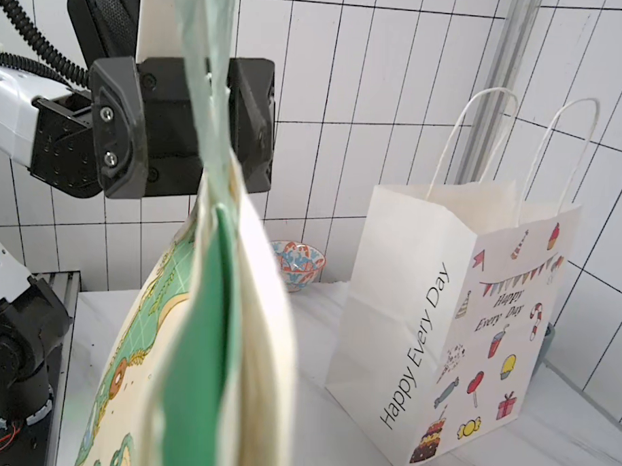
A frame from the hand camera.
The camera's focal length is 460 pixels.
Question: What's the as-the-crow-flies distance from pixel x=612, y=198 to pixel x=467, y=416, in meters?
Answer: About 0.365 meters.

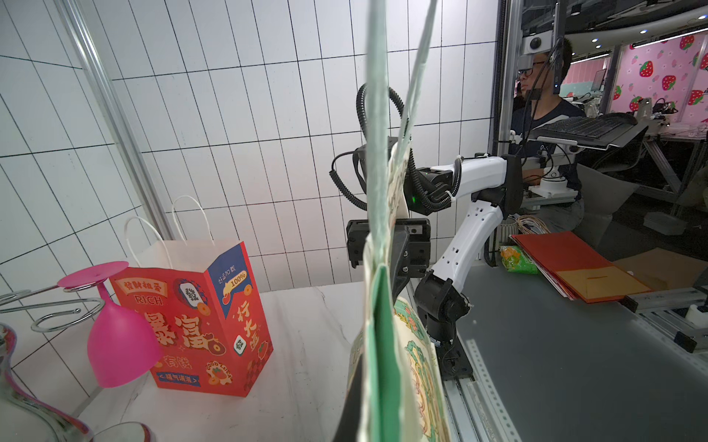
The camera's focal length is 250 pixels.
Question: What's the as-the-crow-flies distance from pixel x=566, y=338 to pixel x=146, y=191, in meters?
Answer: About 1.094 meters.

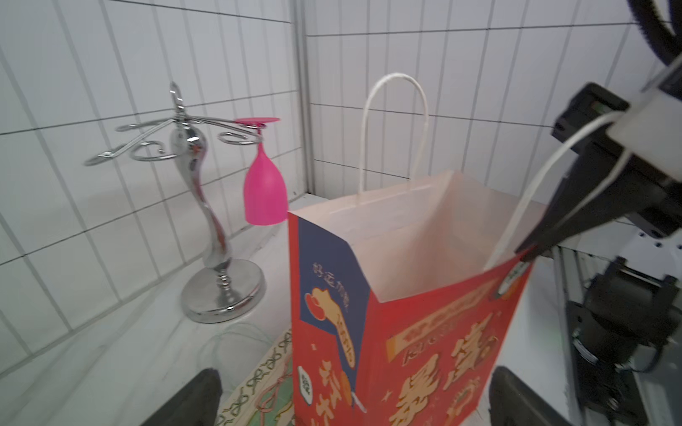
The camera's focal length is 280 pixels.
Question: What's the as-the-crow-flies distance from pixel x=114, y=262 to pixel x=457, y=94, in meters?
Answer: About 0.771 meters.

